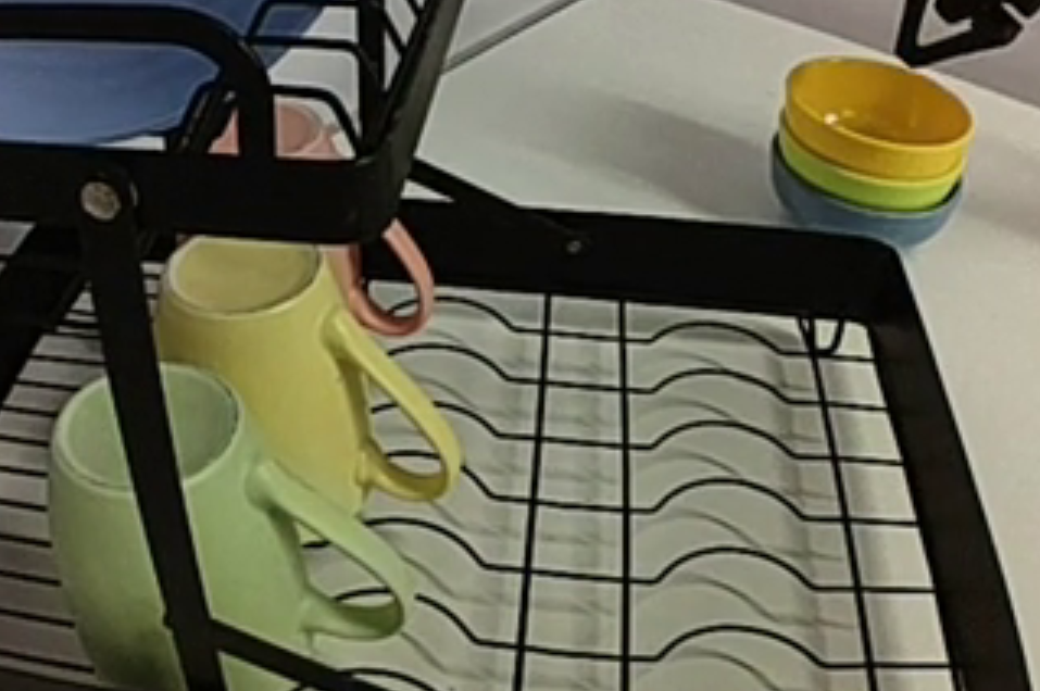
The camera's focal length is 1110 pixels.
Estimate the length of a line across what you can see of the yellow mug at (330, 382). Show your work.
True size ≈ 13.1 cm
Edges: (180, 249), (448, 487)
Size in the image = sqrt((448 - 180)^2 + (487 - 249)^2) = 358 px
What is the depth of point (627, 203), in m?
0.660
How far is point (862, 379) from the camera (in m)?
0.525
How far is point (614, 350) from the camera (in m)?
0.527
